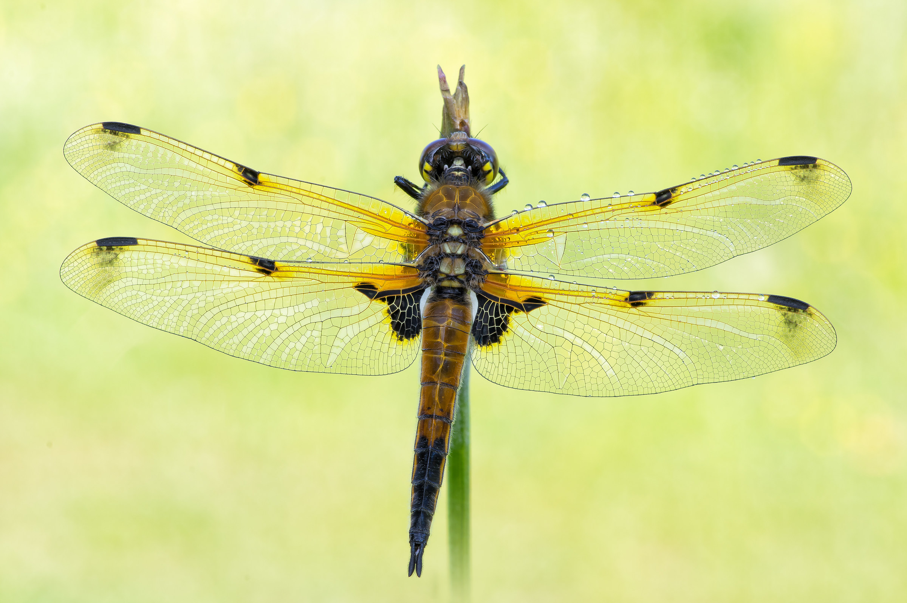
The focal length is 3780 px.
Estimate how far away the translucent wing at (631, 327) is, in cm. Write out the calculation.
Opposite edges: (472, 325), (830, 352)
True size ~ 3.5 cm
Size in pixels = sqrt((830 - 472)**2 + (352 - 325)**2) = 359 px
Distance from the camera = focal length * true size / size in pixels = 3780 * 3.5 / 359 = 36.9 cm
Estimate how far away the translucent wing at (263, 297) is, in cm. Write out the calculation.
Opposite edges: (61, 281), (419, 317)
True size ~ 3.5 cm
Size in pixels = sqrt((419 - 61)**2 + (317 - 281)**2) = 360 px
Distance from the camera = focal length * true size / size in pixels = 3780 * 3.5 / 360 = 36.8 cm
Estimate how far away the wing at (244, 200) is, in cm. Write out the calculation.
Opposite edges: (63, 152), (414, 258)
True size ~ 3.6 cm
Size in pixels = sqrt((414 - 63)**2 + (258 - 152)**2) = 367 px
Distance from the camera = focal length * true size / size in pixels = 3780 * 3.6 / 367 = 37.1 cm
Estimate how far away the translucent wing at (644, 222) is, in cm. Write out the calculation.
Opposite edges: (493, 263), (850, 192)
True size ~ 3.6 cm
Size in pixels = sqrt((850 - 493)**2 + (263 - 192)**2) = 364 px
Distance from the camera = focal length * true size / size in pixels = 3780 * 3.6 / 364 = 37.4 cm
